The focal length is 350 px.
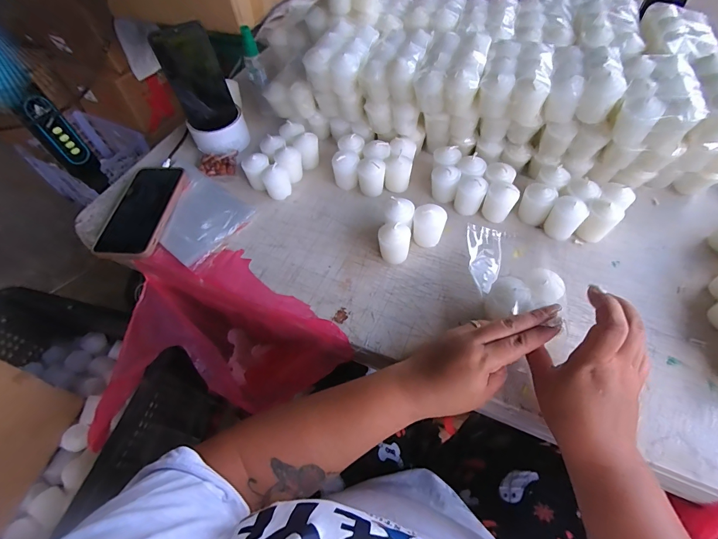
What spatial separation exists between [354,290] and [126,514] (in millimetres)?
273

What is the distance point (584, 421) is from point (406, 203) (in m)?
0.28

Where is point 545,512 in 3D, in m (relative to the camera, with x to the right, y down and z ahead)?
(0.213, 0.278, 0.399)

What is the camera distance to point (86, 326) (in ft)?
2.16

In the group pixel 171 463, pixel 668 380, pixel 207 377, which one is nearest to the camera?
pixel 171 463

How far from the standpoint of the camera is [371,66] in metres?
0.45

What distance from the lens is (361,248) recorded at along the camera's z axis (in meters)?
0.45

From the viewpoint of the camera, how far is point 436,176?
0.47 m

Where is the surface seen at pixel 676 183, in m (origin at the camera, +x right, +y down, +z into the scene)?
(0.435, -0.118, 0.478)

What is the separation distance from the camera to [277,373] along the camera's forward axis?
44.9 cm

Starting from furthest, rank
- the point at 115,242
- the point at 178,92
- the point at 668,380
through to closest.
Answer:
the point at 115,242
the point at 178,92
the point at 668,380

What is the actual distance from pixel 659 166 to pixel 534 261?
0.20m

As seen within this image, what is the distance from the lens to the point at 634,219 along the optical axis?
46.7 centimetres

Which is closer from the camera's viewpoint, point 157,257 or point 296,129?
point 157,257

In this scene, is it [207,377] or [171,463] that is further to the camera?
[207,377]

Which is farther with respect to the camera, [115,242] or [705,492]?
[115,242]

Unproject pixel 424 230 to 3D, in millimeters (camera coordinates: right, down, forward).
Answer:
(81, -48, 428)

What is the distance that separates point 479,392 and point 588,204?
277mm

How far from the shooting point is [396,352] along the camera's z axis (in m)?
0.38

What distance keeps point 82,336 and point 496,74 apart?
81.8 cm

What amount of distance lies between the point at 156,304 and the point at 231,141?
27.4 centimetres

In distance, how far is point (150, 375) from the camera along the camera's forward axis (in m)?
0.53

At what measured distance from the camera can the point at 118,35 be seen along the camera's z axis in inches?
45.57
